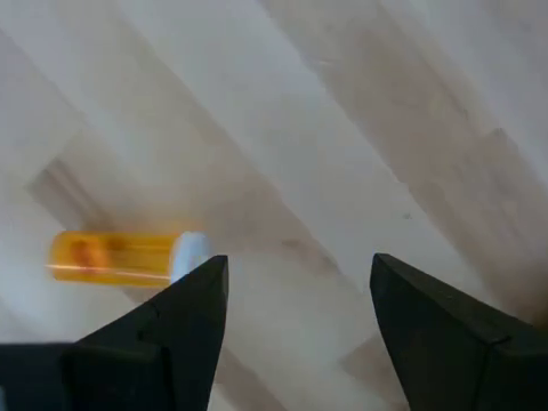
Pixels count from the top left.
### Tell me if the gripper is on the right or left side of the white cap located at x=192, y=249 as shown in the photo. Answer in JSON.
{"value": "right"}

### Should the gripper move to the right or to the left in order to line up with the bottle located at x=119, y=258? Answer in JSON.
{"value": "left"}

